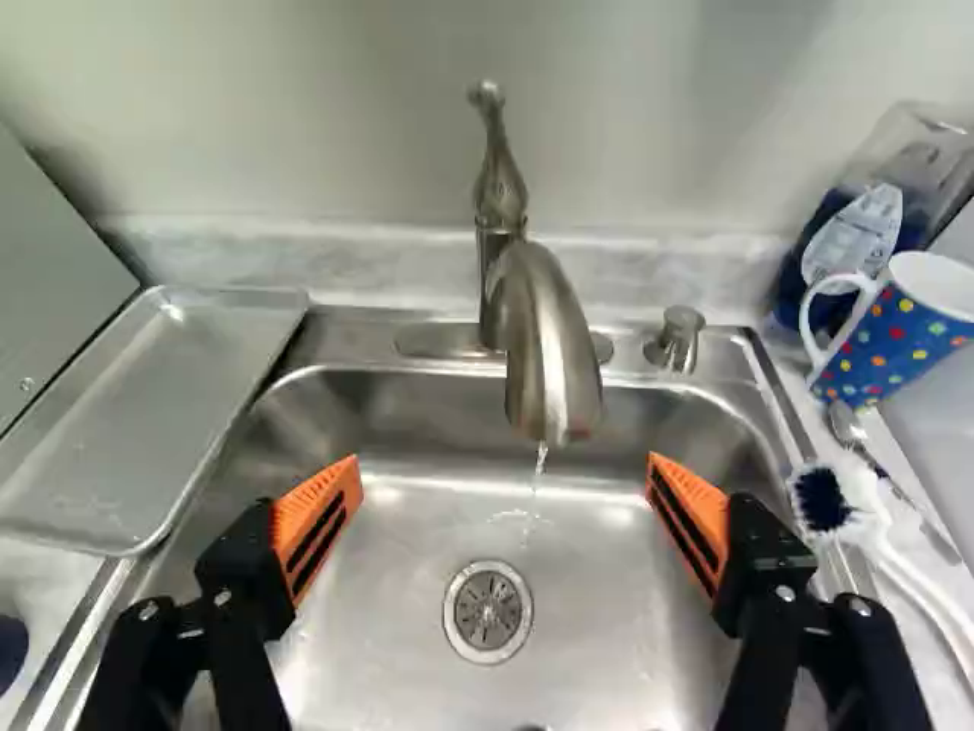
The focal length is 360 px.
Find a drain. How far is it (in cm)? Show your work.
Location: (489, 611)
Opposite edges: (443, 612), (531, 612)
Size in pixels = 531 - 443 = 88 px
Actual size ≈ 11.2 cm
Distance = focal length * actual size / size in pixels = 360 * 11.2 / 88 = 45.8 cm
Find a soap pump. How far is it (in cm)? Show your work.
Location: (676, 340)
Opposite edges: (665, 368), (685, 307)
Size in pixels = sqrt((685 - 665)^2 + (368 - 307)^2) = 64 px
Actual size ≈ 7.1 cm
Distance = focal length * actual size / size in pixels = 360 * 7.1 / 64 = 39.9 cm
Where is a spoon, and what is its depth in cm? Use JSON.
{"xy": [846, 427], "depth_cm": 35.0}
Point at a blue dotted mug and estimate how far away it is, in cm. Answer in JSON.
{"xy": [894, 340], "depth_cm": 30.7}
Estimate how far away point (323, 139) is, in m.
0.376
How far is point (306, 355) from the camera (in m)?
0.438
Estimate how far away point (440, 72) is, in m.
0.324
